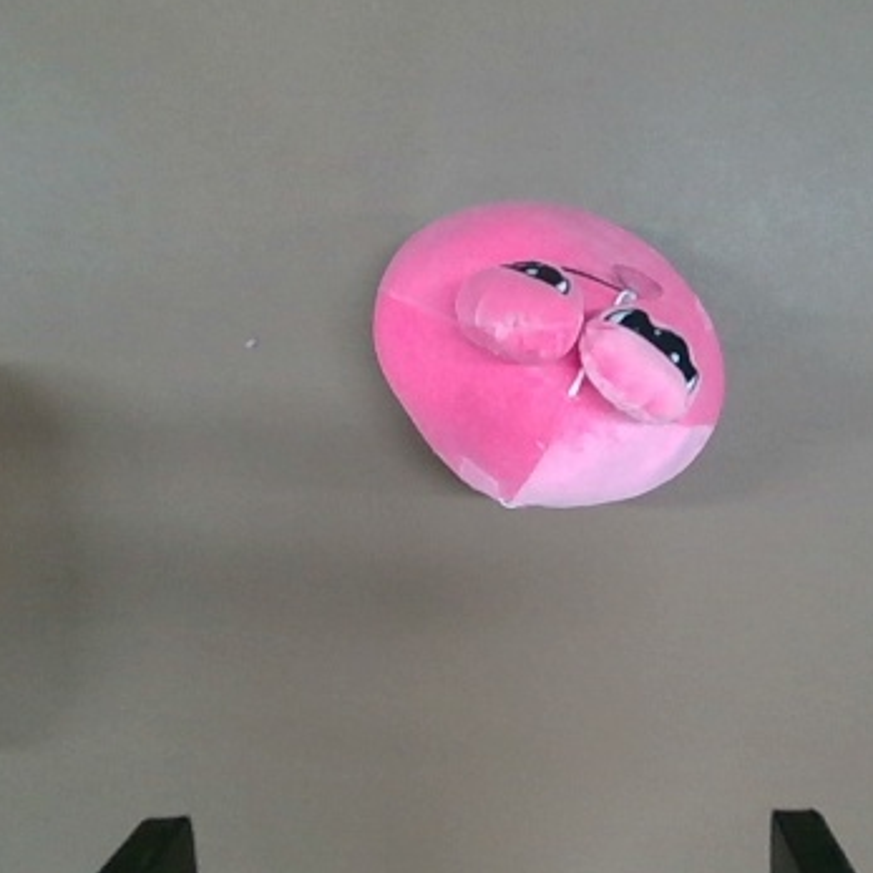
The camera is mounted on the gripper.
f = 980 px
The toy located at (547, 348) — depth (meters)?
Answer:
Roughly 0.417m from the viewpoint.
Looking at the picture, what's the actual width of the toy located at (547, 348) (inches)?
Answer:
That'd be about 5.9in.
